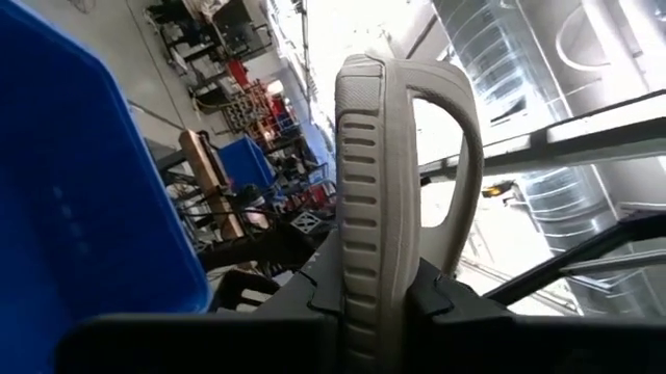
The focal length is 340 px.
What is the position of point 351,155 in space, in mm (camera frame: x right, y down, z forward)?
(4, -8, 76)

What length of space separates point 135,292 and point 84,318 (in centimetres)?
8.5

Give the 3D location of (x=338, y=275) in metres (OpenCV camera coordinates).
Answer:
(0.001, 0.019, 0.074)

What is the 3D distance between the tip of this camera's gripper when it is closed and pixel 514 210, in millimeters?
3589

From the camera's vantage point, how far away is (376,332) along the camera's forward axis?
0.070 m

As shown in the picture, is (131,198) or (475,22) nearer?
(131,198)

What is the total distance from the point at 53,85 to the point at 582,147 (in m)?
1.654

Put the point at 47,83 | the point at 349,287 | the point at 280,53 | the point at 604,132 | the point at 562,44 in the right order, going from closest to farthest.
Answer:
the point at 349,287 → the point at 47,83 → the point at 604,132 → the point at 562,44 → the point at 280,53

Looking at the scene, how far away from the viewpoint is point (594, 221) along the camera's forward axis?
2115 millimetres

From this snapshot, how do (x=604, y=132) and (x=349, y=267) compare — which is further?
(x=604, y=132)

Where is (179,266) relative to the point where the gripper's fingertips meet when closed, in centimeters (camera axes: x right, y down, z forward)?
(-24.7, 9.8, 40.1)

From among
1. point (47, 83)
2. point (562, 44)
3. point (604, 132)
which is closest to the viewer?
point (47, 83)

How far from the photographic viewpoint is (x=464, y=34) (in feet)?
7.750

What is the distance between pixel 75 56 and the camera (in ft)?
1.569

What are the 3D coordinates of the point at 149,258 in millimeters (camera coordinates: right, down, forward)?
(-282, 104, 510)

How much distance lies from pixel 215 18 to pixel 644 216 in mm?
5573

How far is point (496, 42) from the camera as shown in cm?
218.4

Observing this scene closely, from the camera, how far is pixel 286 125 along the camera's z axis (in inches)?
215.09

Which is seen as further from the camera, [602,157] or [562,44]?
[562,44]

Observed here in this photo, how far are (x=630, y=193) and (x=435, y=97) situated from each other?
104.98 inches

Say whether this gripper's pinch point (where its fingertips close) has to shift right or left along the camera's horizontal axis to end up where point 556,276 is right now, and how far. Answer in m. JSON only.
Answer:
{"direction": "right", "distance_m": 0.449}

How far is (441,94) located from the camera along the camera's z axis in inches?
3.52

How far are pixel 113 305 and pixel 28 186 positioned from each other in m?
0.223

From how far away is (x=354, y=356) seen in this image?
2.82 inches

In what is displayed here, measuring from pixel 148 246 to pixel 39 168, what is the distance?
0.204m

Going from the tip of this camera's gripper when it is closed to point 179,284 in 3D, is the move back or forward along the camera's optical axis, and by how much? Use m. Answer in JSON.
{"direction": "forward", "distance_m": 0.401}

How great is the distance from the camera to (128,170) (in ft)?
1.676
